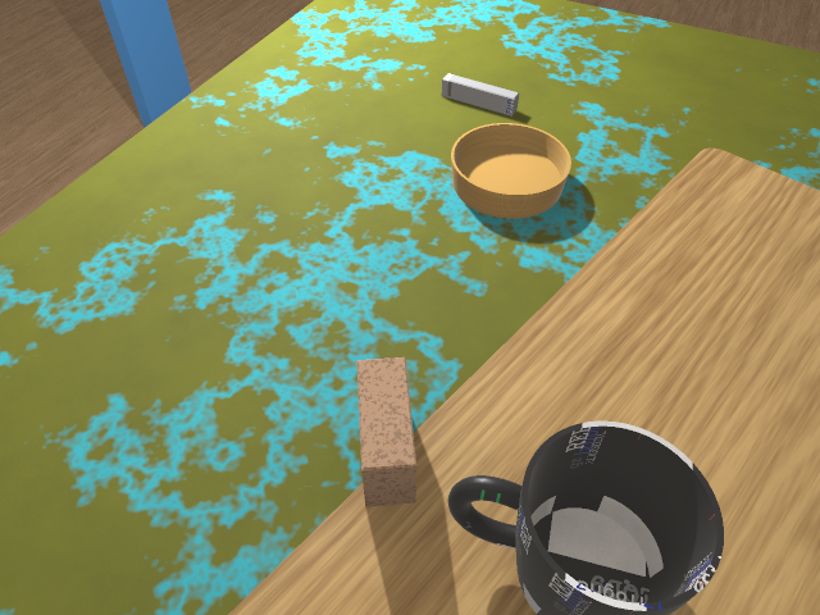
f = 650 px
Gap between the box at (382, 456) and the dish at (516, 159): 16 centimeters
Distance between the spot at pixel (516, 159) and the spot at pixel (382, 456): 29 centimeters
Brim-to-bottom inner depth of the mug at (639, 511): 7 centimeters
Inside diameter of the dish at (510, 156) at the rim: 8 centimeters
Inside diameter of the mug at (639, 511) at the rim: 7 centimeters
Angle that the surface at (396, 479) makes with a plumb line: 0 deg
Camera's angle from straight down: 41 deg
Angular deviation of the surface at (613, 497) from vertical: 8 deg
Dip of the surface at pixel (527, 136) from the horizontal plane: 84 deg
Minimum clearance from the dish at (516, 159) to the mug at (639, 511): 21 centimeters
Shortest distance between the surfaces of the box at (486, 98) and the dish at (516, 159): 5 centimeters
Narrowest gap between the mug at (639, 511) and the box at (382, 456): 2 centimeters
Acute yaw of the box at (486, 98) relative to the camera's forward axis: 62 deg
